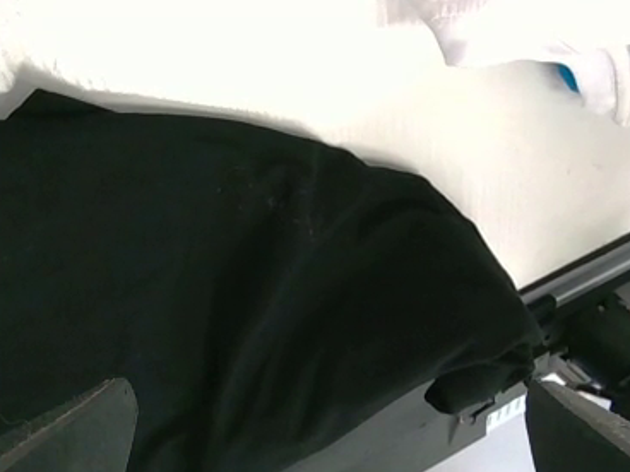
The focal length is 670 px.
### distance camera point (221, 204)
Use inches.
12 inches

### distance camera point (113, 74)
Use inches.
11 inches

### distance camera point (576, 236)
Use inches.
19 inches

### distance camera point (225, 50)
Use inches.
11 inches

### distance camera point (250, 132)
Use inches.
12 inches

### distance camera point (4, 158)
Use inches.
10 inches

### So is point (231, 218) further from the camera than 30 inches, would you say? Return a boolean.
false

